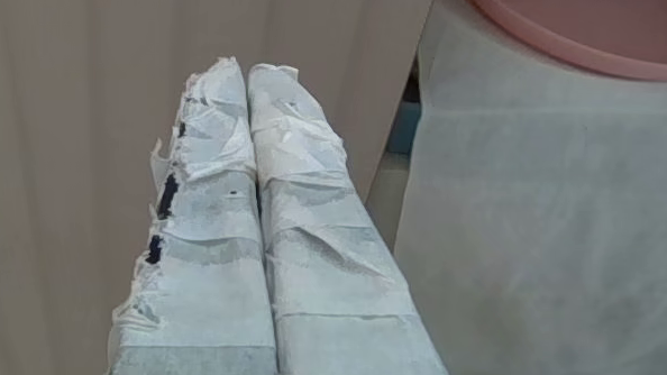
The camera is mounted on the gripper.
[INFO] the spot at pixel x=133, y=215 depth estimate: 17.7 inches
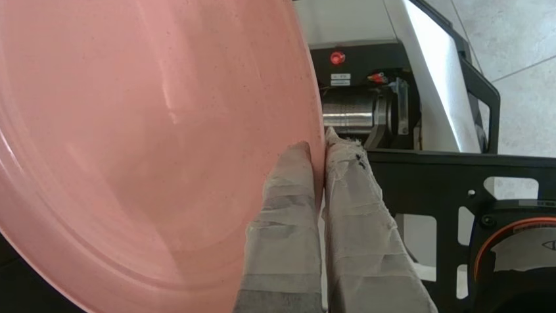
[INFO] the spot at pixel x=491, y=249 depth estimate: 10.9 inches
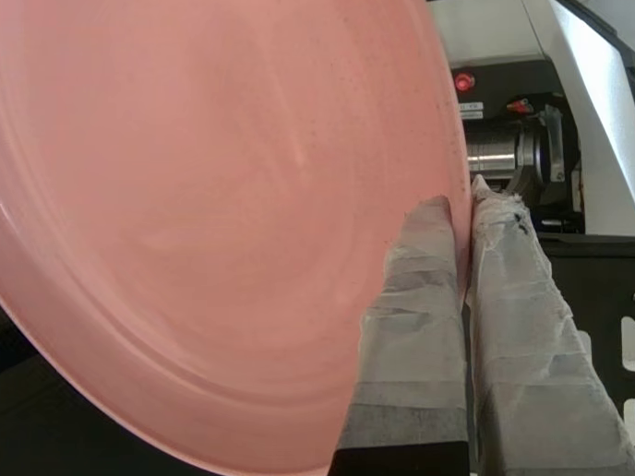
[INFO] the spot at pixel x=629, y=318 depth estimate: 10.9 inches
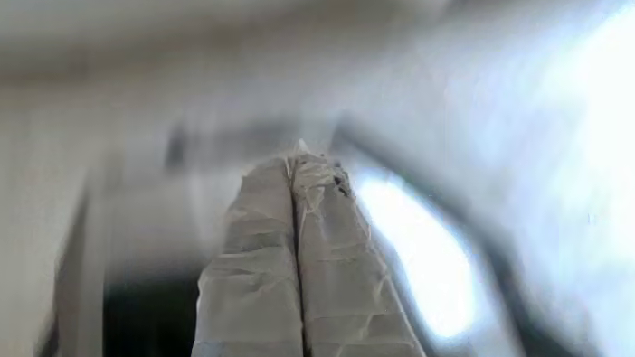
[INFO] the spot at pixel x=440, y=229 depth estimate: 17.9 inches
